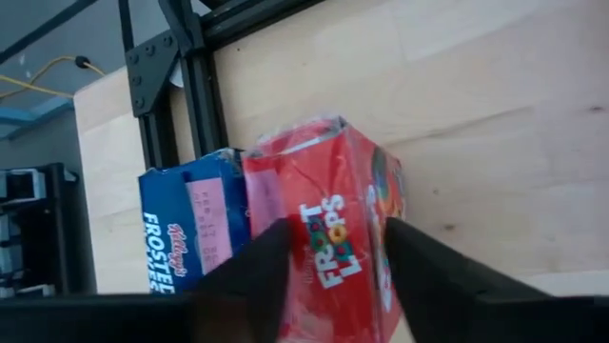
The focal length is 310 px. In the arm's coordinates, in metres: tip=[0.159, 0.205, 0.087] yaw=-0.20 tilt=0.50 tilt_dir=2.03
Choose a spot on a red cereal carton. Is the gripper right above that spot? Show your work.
Red cereal carton: at (324, 179)
Where the gripper would land: (335, 228)
Gap right in the image ≈ 0.002 m
Gap up in the image ≈ 0.017 m
Image right, in the arm's axes = (cos(yaw), sin(yaw)) = (cos(-0.20), sin(-0.20)) = (0.980, -0.199)
Image up, in the arm's axes = (-sin(yaw), cos(yaw)) = (0.199, 0.980)
Move = gap right × image right + gap up × image up = 0.002 × (0.980, -0.199) + 0.017 × (0.199, 0.980) = (0.005, 0.016) m
Target = tip + move = (0.159, 0.205) + (0.005, 0.016) = (0.164, 0.221) m
Distance to move = √(0.005² + 0.016²) = 0.017 m
Lined up (within 0.02 m)? 0.017 < 0.02, so yes
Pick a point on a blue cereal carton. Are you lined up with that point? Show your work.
Blue cereal carton: at (193, 195)
Where the gripper would land: (335, 228)
Gap right in the image ≈ -0.051 m
Gap up in the image ≈ 0.011 m
Image right, in the arm's axes = (cos(yaw), sin(yaw)) = (cos(-0.20), sin(-0.20)) = (0.980, -0.199)
Image up, in the arm's axes = (-sin(yaw), cos(yaw)) = (0.199, 0.980)
Move = gap right × image right + gap up × image up = -0.051 × (0.980, -0.199) + 0.011 × (0.199, 0.980) = (-0.048, 0.021) m
Target = tip + move = (0.159, 0.205) + (-0.048, 0.021) = (0.111, 0.226) m
Distance to move = √((-0.048)² + 0.021²) = 0.052 m
Lined up (within 0.02 m)? 0.052 ≥ 0.02, so no
